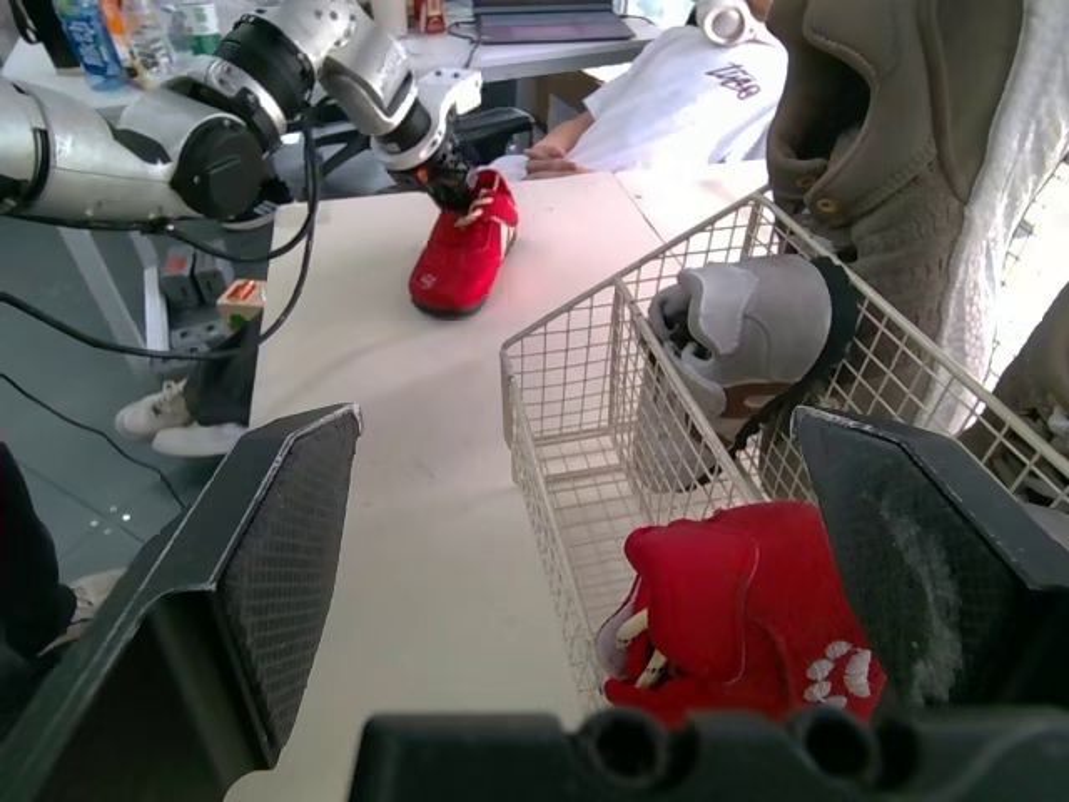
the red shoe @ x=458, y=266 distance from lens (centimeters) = 55.1
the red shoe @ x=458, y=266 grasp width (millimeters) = 69
